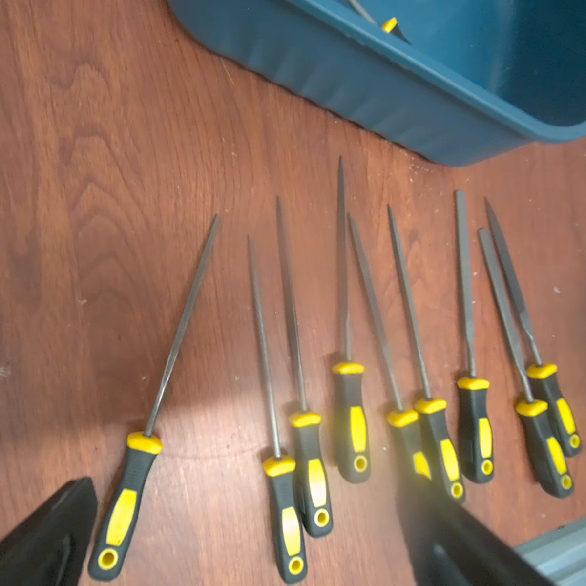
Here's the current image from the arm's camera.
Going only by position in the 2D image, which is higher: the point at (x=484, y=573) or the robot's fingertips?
the robot's fingertips
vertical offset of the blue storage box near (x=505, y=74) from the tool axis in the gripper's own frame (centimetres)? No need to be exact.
11 centimetres up
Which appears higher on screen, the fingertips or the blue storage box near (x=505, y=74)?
the blue storage box near (x=505, y=74)
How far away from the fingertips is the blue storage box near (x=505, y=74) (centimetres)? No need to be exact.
approx. 29 centimetres
